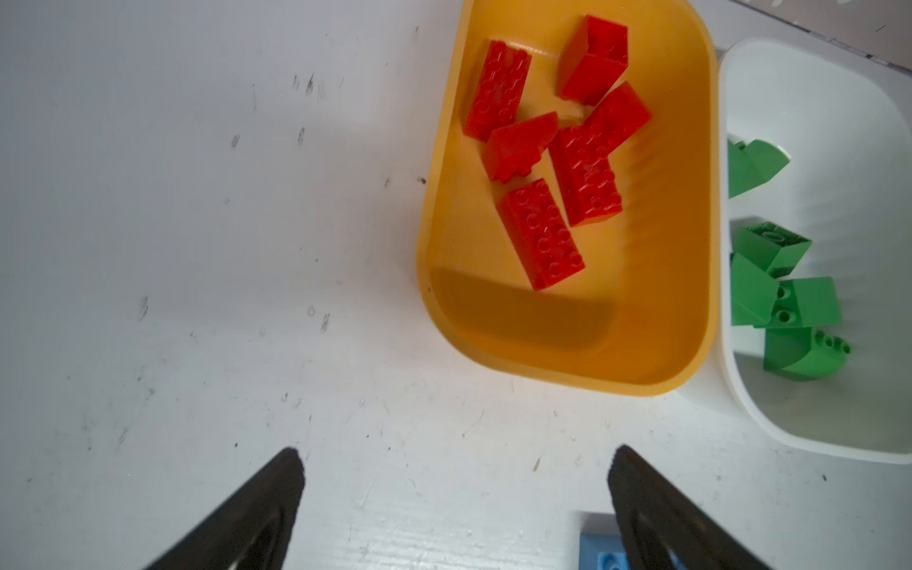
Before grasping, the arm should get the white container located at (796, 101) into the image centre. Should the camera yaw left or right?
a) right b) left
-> a
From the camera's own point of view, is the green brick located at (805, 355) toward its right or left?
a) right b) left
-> a
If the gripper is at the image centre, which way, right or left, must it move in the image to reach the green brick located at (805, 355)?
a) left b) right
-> b
